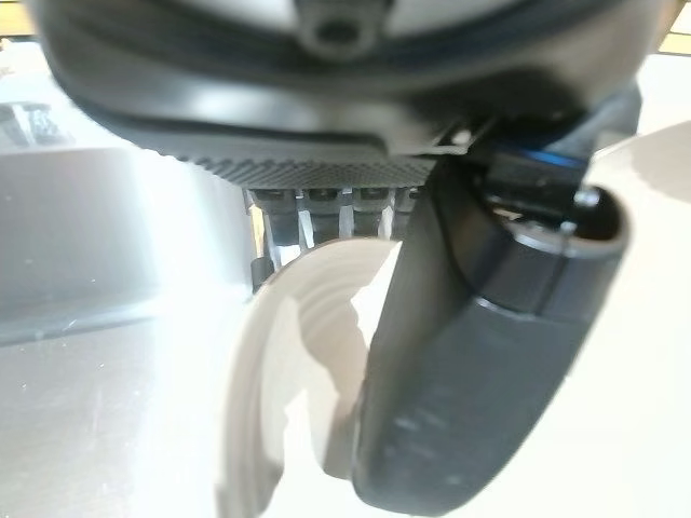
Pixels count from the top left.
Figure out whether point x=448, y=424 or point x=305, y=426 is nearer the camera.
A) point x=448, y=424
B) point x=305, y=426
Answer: A) point x=448, y=424
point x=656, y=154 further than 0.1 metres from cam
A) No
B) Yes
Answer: B) Yes
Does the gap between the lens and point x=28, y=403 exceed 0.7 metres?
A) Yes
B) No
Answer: B) No
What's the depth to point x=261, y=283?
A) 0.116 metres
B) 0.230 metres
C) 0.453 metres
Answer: A) 0.116 metres
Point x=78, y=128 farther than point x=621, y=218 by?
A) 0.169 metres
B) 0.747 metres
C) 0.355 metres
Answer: A) 0.169 metres
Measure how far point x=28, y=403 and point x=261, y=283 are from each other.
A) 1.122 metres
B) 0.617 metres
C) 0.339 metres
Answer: C) 0.339 metres
